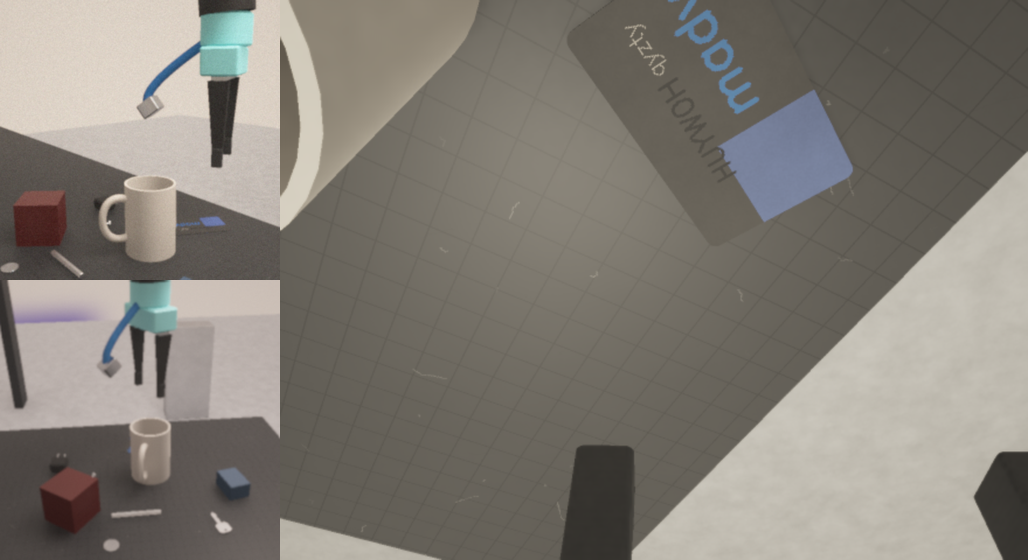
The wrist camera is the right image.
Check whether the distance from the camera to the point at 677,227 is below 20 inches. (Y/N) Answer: Y
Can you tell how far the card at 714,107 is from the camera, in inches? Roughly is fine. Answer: 7 inches
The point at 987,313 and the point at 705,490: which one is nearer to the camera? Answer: The point at 987,313
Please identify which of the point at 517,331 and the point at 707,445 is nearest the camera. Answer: The point at 517,331
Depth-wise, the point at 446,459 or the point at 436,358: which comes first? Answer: The point at 436,358
